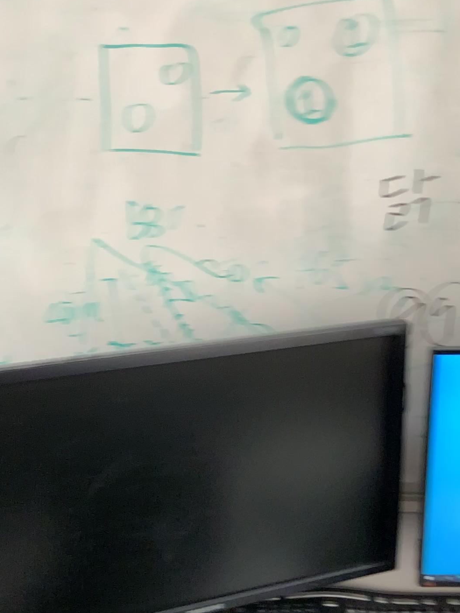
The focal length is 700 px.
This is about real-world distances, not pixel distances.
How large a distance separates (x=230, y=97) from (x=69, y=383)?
418mm

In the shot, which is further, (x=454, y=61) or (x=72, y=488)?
(x=454, y=61)

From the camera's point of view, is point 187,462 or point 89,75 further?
point 89,75

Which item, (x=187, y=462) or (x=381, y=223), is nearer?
(x=187, y=462)

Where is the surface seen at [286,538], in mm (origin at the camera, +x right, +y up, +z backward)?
(75, -306, -911)

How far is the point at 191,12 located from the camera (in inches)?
34.7

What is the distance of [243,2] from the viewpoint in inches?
34.5

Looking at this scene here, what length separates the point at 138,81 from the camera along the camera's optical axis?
2.97 ft

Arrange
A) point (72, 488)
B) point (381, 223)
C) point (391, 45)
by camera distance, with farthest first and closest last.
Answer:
point (381, 223) > point (391, 45) > point (72, 488)

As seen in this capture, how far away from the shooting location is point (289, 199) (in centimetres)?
94

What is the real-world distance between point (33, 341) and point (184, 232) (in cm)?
27

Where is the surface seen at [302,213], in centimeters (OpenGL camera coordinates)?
(10, 13, -95)

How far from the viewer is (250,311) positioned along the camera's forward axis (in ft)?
3.23

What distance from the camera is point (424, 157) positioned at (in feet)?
3.03

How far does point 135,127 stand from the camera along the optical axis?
36.2 inches

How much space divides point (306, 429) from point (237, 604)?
27 cm

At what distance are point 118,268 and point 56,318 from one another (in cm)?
12

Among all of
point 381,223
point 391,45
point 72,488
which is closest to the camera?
point 72,488

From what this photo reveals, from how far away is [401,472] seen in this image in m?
1.06

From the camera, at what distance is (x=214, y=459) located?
0.85 meters

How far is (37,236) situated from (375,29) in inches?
20.4

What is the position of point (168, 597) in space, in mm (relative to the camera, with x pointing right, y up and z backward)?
(-79, -372, -882)

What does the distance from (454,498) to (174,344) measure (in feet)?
1.35
